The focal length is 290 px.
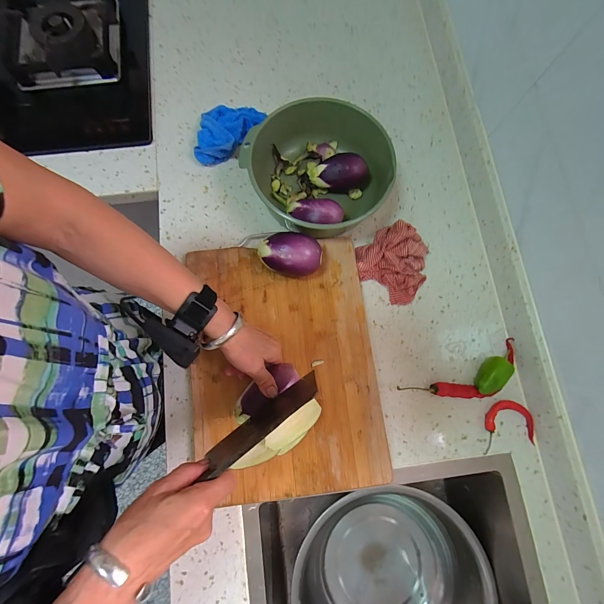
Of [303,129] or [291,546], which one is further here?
[291,546]

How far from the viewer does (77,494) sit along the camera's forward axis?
0.265 meters

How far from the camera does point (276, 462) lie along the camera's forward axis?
0.421 meters

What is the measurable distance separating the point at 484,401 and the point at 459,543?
28.9 cm

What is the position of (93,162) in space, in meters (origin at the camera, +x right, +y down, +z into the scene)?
(-0.397, -0.265, 0.551)

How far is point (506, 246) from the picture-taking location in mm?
482

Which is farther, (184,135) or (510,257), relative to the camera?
(184,135)

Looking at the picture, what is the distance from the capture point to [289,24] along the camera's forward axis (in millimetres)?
656

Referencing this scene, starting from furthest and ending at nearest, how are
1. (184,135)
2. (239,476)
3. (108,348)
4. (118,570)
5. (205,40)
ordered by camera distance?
(205,40), (184,135), (239,476), (108,348), (118,570)

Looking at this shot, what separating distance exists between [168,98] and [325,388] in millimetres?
635

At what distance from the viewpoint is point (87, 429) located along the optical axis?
26.5cm

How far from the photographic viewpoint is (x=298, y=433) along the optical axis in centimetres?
41.4

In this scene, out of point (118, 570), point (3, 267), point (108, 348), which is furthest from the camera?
point (108, 348)

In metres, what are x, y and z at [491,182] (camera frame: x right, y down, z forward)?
(0.326, -0.204, 0.510)

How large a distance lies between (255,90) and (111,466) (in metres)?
0.692

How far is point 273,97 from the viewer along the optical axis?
59.3 cm

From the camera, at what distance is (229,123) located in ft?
1.781

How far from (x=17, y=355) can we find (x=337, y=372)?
0.370m

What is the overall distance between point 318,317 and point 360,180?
0.824 ft

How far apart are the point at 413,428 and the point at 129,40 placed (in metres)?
0.979

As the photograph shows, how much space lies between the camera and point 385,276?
502 mm

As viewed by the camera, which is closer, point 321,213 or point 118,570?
point 118,570

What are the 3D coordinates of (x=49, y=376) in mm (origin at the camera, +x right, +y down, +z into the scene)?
(-198, 59, 221)
